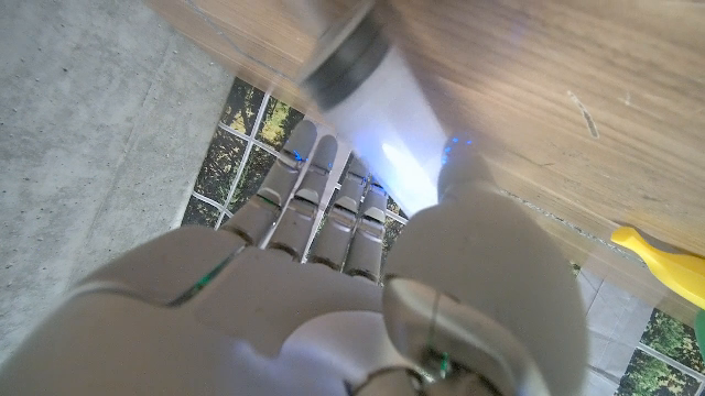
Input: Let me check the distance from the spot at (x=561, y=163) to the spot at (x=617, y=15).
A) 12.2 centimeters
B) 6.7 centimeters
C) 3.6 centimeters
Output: A
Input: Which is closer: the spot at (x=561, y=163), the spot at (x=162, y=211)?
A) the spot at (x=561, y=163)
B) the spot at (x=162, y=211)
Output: A
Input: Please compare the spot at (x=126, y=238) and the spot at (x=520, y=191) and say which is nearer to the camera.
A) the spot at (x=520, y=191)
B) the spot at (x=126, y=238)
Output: A
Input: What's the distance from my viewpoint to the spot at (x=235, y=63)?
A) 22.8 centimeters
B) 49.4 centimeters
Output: B
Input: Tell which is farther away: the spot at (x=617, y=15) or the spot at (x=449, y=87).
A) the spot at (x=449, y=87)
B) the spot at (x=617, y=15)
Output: A
